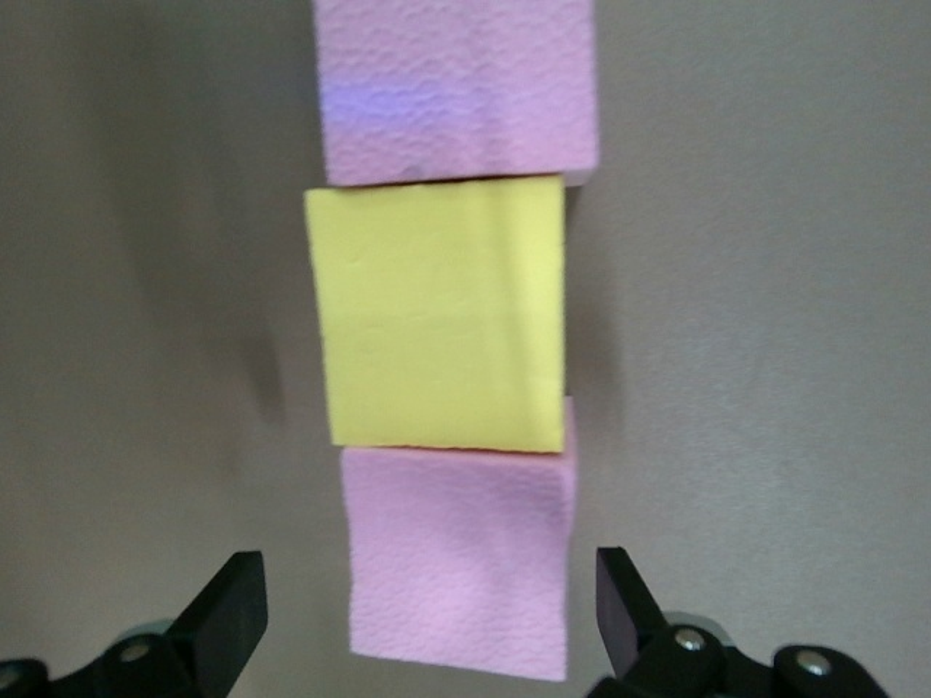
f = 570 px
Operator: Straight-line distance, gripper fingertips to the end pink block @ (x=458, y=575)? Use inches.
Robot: 0.9 in
